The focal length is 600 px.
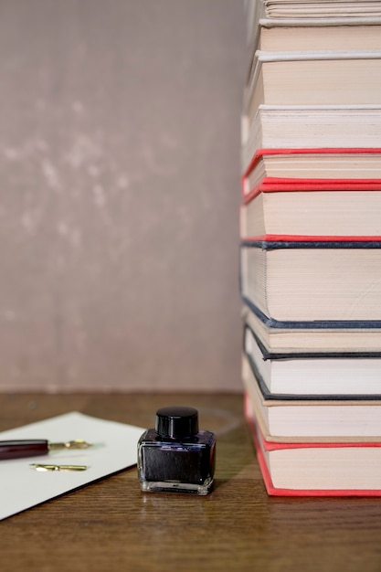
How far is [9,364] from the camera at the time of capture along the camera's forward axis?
100 centimetres

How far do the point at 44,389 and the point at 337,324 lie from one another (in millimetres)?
612

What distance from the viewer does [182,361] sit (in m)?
1.00

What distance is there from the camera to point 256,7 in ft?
2.01

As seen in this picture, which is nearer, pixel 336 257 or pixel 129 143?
pixel 336 257

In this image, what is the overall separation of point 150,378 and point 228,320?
0.16 metres

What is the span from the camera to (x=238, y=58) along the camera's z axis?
95cm

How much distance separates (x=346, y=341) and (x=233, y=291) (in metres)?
0.45

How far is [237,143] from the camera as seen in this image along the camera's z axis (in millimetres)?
963

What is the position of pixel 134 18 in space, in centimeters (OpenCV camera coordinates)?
(-9, -42, 95)

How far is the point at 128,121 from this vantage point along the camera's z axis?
962 mm

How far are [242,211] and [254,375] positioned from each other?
276 millimetres

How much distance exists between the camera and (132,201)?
38.4 inches

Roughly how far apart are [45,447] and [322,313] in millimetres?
330

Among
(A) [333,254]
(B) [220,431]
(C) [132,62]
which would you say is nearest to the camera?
(A) [333,254]

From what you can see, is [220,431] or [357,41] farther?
[220,431]

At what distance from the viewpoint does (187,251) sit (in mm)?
982

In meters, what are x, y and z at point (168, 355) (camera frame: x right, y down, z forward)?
(-0.04, 0.12, 1.00)

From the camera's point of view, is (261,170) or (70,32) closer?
(261,170)

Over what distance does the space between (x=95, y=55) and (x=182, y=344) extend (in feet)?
1.59

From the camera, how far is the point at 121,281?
988 millimetres

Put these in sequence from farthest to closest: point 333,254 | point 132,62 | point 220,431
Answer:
point 132,62
point 220,431
point 333,254

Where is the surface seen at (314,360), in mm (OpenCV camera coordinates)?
(114, 68, 550)
